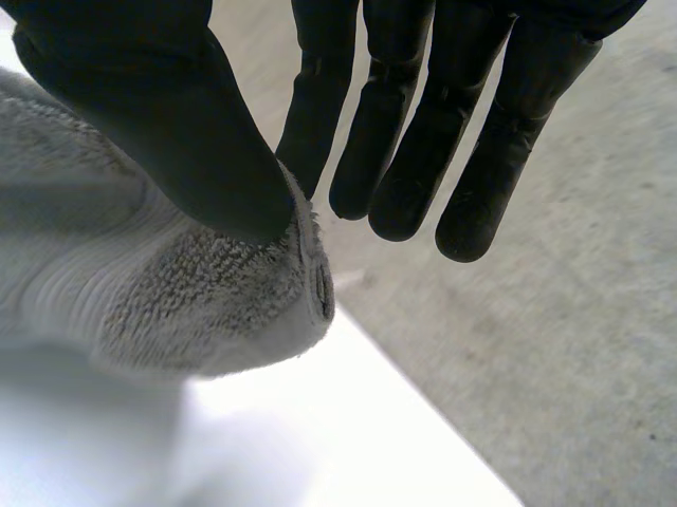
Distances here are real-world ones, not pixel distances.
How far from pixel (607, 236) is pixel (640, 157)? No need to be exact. 108 millimeters.
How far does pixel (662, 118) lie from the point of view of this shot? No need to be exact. 526 millimeters.
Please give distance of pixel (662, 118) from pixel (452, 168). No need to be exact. 267 millimeters.
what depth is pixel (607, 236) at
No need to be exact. 562 millimeters.
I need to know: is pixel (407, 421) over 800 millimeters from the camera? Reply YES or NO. NO.
